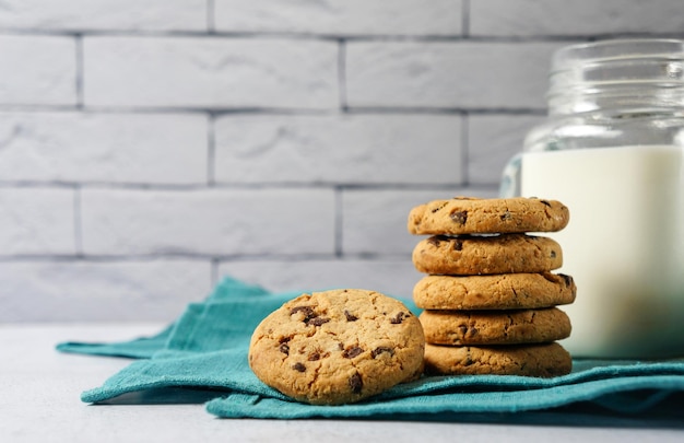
<question>From the camera, how far is the spot at column 578, row 162? Roughly is fine. Write numbers in words.</question>
<answer>Forty-nine centimetres</answer>
<question>Quick one: depth of the stack of chocolate chip cookie at column 493, row 287? Roughly is fine. Write numbers in words.</question>
<answer>Forty-four centimetres</answer>
<question>Along the viewing direction, how far away is the upright cookie at column 337, row 346? Roughly is fine. Write numbers in words.</question>
<answer>Forty-two centimetres</answer>
<question>What's the range from the camera to the spot at column 453, row 291? Roughly is fine. Write numbers in words.</question>
<answer>Forty-four centimetres</answer>
<question>What distance separates the stack of chocolate chip cookie at column 493, row 287 from the upright cookie at column 337, row 346? Roughly is fine. Write numbers in words.</question>
<answer>Six centimetres</answer>
<question>Would the spot at column 668, row 212 be more than 120 centimetres from the camera in this shot?</question>
<answer>No</answer>
